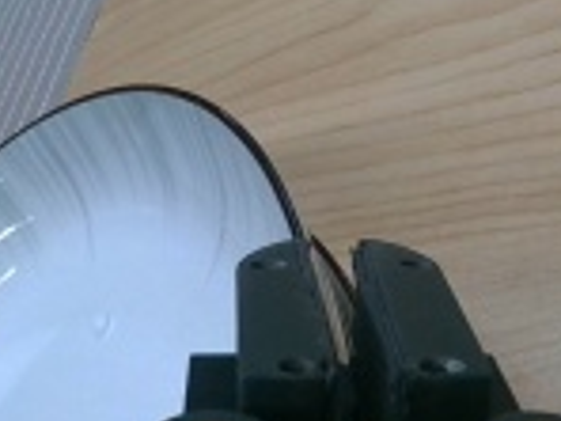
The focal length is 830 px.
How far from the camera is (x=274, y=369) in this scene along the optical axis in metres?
0.076

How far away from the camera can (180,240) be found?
177 mm

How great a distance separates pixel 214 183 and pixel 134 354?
43mm

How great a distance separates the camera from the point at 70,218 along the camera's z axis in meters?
0.198

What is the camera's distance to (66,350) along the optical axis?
19.4 cm

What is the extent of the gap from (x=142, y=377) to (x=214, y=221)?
0.125 feet

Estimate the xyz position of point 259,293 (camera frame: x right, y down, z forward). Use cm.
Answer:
(-0.2, 0.9, 9.2)

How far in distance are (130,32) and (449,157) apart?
0.600 feet

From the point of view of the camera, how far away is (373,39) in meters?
0.237

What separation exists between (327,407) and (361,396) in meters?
0.013

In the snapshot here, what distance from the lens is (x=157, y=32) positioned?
320mm

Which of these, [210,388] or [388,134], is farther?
[388,134]

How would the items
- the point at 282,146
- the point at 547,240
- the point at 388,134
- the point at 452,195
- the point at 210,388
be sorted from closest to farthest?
the point at 210,388 < the point at 547,240 < the point at 452,195 < the point at 388,134 < the point at 282,146

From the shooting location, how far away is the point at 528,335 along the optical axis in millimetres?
157

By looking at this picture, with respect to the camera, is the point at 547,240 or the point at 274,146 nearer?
the point at 547,240

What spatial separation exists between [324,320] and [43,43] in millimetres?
330

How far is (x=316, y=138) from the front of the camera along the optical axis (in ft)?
0.746

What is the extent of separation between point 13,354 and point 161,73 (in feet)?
0.430

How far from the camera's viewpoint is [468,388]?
7.4 cm

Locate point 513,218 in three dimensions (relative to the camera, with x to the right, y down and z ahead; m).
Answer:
(0.049, 0.002, 0.174)

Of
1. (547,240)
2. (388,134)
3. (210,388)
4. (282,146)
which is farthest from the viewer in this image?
(282,146)

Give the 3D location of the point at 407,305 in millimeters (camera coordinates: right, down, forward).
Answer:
(13, 10, 88)
